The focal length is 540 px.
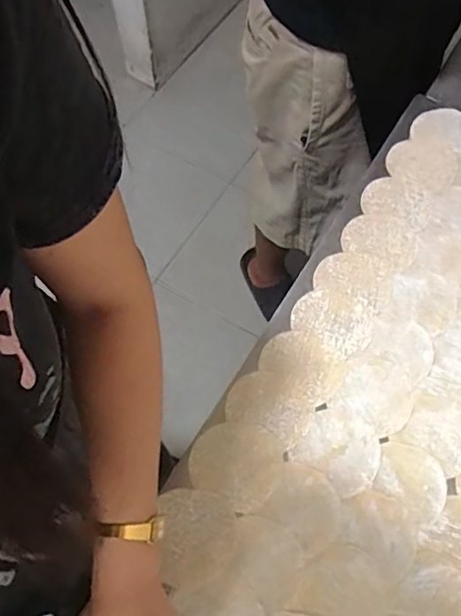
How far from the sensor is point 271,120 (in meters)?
0.934

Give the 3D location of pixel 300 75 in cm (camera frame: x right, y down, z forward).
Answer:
(10.5, -35.0, 81.5)

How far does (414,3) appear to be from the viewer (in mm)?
785

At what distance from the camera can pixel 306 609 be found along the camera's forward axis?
460 mm

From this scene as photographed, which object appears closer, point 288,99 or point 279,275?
point 288,99

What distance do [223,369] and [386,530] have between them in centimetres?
96.7

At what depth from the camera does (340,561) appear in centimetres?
47.5

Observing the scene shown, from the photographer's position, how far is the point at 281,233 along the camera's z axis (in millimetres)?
1153

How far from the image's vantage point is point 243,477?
509 mm

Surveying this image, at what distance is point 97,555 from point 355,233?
42.4 centimetres

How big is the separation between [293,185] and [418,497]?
26.79 inches

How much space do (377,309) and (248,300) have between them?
34.25 inches

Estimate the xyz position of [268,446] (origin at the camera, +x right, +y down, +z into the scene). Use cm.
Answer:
(3.7, 13.3, 52.1)

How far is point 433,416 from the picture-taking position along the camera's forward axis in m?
0.533

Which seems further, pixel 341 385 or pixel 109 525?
pixel 341 385

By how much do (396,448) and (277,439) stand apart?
0.382 ft

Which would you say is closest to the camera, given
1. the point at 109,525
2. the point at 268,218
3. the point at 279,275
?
the point at 109,525

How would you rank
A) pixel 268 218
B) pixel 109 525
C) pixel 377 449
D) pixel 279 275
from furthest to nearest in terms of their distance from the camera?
pixel 279 275
pixel 268 218
pixel 377 449
pixel 109 525

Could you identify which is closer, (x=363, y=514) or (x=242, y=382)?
(x=363, y=514)

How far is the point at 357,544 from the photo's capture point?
0.482m

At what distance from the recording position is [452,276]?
0.597 m

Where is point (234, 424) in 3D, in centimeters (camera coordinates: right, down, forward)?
(0.4, 11.4, 53.0)

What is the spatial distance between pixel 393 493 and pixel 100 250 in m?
0.354
